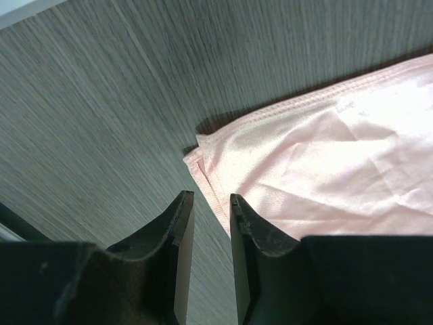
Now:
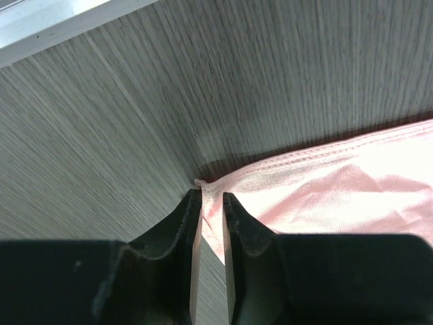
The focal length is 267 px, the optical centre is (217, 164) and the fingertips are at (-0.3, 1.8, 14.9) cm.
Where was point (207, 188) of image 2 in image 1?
[208, 140]
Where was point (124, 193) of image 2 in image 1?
[131, 147]
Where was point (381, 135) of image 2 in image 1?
[350, 83]
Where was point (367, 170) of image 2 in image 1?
[342, 118]
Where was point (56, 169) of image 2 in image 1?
[68, 123]
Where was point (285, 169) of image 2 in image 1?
[274, 119]
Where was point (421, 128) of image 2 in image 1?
[382, 76]
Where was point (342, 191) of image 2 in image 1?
[322, 141]
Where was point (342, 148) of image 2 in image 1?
[319, 97]
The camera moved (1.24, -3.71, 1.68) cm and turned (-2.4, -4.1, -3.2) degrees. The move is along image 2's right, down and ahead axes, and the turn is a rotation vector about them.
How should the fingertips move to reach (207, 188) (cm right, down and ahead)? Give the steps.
In image 1: (208, 140)
Lens distortion: small
Without the rotation = (208, 140) rotated by (2.4, 4.1, 3.2) degrees = (229, 129)
Disparity in y = 129 - 188 = -59 px
Pixels from centre = 129 - 164 = -35 px
Depth = (focal length * move down - pixels from centre * move ahead) / disparity = (267 * (-3.71) - (-35) * 1.68) / (-59) = (-990.57 - (-58.8)) / (-59) = -931.77 / (-59) = 15.8 cm
Right of the camera = (x - centre x) * depth / focal length = (207 - 217) * 15.8 / 267 = -0.6 cm
Down from the camera = (y - centre y) * depth / focal length = (188 - 164) * 15.8 / 267 = 1.4 cm
Offset = (right, down, depth) - fingertips = (-0.6, 1.4, 15.8) - (-0.3, 1.8, 14.9) = (-0.3, -0.4, 0.9) cm
Would the fingertips close on that exact spot? maybe
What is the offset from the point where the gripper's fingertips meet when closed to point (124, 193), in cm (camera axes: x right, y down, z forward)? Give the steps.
In image 1: (131, 147)
Lens distortion: small
Without the rotation = (131, 147) rotated by (2.4, 4.1, 3.2) degrees = (153, 132)
Disparity in y = 132 - 193 = -61 px
Pixels from centre = 132 - 164 = -32 px
Depth = (focal length * move down - pixels from centre * move ahead) / disparity = (267 * (-3.71) - (-32) * 1.68) / (-61) = (-990.57 - (-53.76)) / (-61) = -936.81 / (-61) = 15.4 cm
Right of the camera = (x - centre x) * depth / focal length = (124 - 217) * 15.4 / 267 = -5.4 cm
Down from the camera = (y - centre y) * depth / focal length = (193 - 164) * 15.4 / 267 = 1.7 cm
Offset = (right, down, depth) - fingertips = (-5.4, 1.7, 15.4) - (-0.3, 1.8, 14.9) = (-5.1, -0.1, 0.5) cm
Would the fingertips close on that exact spot? no
